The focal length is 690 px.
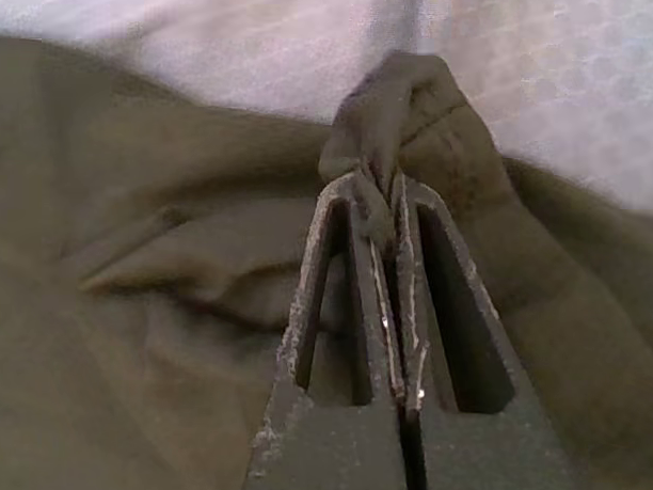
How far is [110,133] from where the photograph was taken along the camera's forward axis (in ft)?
0.58

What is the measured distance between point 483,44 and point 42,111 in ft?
0.39

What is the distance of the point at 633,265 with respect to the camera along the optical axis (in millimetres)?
165

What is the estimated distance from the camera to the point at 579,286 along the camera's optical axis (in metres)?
0.16

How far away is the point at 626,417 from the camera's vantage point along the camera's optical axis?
0.533ft

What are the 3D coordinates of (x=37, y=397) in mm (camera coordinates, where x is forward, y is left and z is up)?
(186, 78, -41)

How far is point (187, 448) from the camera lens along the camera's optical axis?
6.93 inches

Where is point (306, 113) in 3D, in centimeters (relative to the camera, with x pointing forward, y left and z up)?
(18.5, 0.5, 3.6)

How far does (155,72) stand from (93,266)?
56mm

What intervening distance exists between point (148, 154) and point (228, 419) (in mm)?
69

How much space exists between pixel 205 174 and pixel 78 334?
57mm

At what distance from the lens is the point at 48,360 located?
0.608ft

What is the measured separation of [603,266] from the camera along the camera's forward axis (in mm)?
167

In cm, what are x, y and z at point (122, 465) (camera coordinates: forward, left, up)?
(18.3, 5.4, -5.9)

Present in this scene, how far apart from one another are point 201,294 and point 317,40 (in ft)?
0.24

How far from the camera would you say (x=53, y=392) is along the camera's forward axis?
185 millimetres

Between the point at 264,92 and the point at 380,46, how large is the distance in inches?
1.33

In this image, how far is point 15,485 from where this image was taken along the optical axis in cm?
18.7
